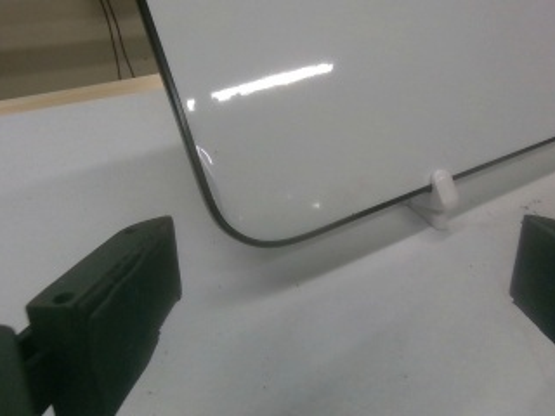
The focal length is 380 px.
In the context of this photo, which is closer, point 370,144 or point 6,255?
point 370,144

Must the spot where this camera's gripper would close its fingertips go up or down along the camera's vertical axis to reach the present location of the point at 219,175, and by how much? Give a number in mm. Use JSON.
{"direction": "up", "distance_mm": 22}

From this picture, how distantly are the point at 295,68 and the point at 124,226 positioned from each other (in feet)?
0.447

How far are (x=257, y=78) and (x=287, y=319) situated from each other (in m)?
0.114

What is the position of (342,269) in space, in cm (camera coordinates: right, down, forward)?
(3.5, 3.3, 19.8)

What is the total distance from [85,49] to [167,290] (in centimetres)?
135.3

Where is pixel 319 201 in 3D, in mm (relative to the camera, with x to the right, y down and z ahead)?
(21, -3, 185)

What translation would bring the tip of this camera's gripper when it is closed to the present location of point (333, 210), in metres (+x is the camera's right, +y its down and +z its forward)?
(0.009, -0.006, 0.074)

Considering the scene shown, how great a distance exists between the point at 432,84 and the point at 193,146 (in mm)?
138

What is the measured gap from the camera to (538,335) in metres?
0.162

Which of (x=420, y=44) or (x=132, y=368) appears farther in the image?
(x=420, y=44)

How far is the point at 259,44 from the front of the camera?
179 millimetres

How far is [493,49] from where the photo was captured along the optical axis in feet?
0.727

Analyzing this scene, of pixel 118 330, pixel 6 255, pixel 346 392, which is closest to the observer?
pixel 118 330

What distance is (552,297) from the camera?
0.250ft

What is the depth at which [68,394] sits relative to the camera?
0.209ft

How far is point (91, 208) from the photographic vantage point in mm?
245

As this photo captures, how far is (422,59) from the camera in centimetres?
20.6

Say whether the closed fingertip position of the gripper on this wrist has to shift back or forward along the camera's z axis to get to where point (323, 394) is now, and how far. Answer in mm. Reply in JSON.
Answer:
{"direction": "forward", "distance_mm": 38}

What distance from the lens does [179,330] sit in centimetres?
17.7

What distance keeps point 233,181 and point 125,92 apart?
257 mm

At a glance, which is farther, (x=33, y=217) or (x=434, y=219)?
(x=33, y=217)

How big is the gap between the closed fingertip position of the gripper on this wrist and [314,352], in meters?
0.076

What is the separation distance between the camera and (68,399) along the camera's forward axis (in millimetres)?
64

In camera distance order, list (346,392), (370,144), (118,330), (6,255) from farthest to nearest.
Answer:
(6,255) > (370,144) > (346,392) > (118,330)

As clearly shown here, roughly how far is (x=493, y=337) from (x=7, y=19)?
1399 millimetres

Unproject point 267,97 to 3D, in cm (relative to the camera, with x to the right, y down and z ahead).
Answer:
(-0.4, -5.2, 17.9)
